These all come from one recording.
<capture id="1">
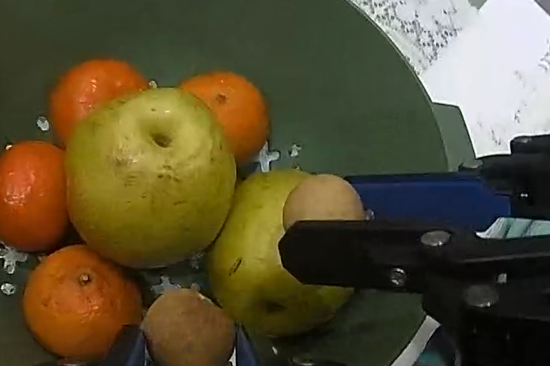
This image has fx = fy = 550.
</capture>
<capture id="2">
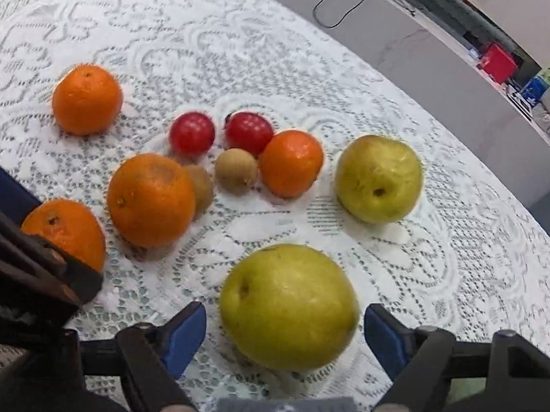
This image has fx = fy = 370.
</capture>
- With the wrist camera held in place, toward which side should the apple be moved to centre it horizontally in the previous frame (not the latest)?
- right
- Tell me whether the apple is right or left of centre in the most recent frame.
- right
